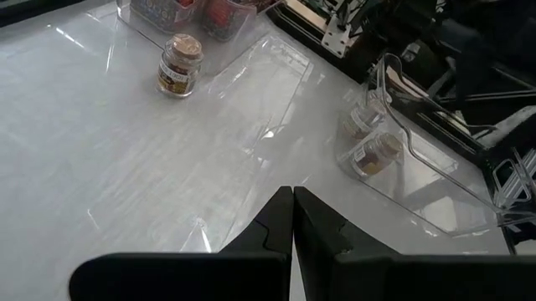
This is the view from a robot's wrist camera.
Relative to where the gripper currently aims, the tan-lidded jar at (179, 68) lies 10.4 cm left and 4.2 cm up.
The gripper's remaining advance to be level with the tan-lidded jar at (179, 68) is 19.6 cm.
